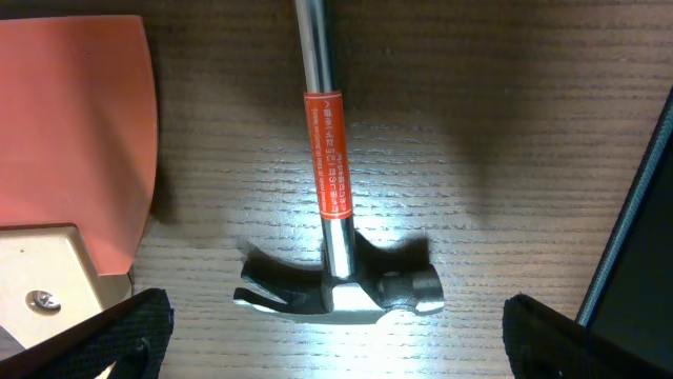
- Which is closest to the camera between the spot at column 233, row 323 and the spot at column 547, row 91?
(1) the spot at column 547, row 91 (2) the spot at column 233, row 323
- (1)
- Let me know whether the spot at column 449, row 255 is farther from the camera than 200 mm.
(1) No (2) Yes
- (1)
- Could you work out the distance between the spot at column 233, row 323 and the spot at column 253, row 316?
- 9 mm.
- Tell me whether the spot at column 161, row 148 is closer to the camera than the spot at column 253, row 316.
(1) Yes (2) No
- (1)
